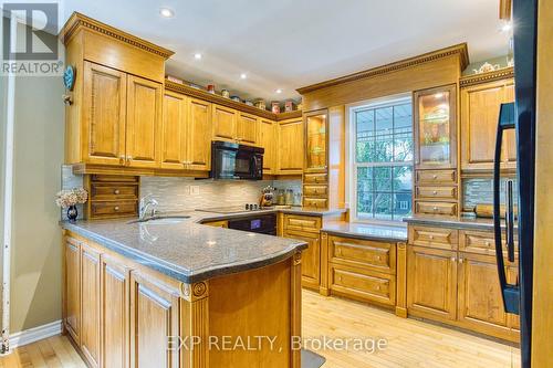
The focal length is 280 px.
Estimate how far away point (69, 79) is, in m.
2.383
